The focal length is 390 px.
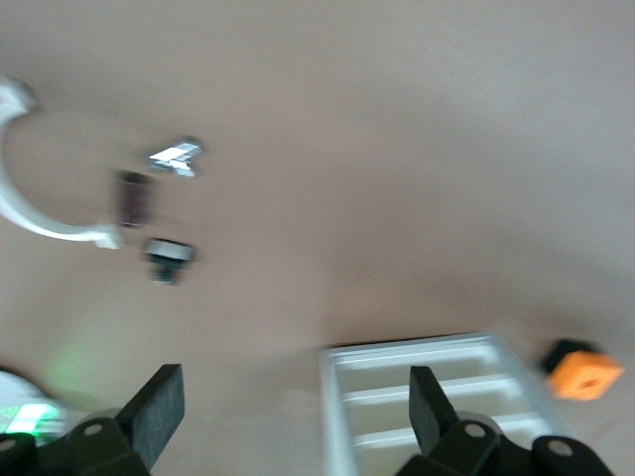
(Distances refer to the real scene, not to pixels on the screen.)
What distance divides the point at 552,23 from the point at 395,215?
0.886ft

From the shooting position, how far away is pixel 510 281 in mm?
592

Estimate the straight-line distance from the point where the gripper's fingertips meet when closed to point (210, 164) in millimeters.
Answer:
348

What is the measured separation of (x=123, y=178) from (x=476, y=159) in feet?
1.41

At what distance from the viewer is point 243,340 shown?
600 mm

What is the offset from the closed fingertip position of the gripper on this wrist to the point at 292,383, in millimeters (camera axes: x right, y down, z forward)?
(-39, 181, 496)

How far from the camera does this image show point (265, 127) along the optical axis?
43.7 cm

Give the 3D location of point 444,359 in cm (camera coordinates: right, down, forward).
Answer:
(20.6, 19.6, 64.0)

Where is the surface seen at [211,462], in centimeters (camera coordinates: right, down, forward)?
(-21.6, 43.7, 75.6)

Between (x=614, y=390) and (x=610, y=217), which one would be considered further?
(x=614, y=390)

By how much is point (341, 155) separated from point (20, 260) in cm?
43.3

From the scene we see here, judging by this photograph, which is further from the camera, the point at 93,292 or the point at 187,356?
the point at 187,356

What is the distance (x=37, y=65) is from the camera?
383mm

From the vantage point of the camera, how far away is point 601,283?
2.012 feet

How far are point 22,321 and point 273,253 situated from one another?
1.222 ft

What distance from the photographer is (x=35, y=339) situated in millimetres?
560

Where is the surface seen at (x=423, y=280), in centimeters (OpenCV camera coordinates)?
(15.3, 5.7, 57.3)

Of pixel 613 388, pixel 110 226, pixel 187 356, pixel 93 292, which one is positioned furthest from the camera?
pixel 613 388

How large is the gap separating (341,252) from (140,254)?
268 millimetres

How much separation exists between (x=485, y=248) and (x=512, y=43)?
10.53 inches

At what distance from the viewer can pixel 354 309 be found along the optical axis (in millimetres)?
590

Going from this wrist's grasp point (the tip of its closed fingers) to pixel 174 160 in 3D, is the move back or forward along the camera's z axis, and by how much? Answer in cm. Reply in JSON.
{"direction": "forward", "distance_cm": 26.7}

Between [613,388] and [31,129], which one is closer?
[31,129]

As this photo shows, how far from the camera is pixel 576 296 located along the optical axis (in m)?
0.62

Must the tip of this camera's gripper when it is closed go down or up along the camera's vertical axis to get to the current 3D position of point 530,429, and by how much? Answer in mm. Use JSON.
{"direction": "down", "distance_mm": 187}

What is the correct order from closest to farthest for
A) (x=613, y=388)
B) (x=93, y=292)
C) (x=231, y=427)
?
(x=93, y=292) < (x=231, y=427) < (x=613, y=388)

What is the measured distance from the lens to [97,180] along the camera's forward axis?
17.67 inches
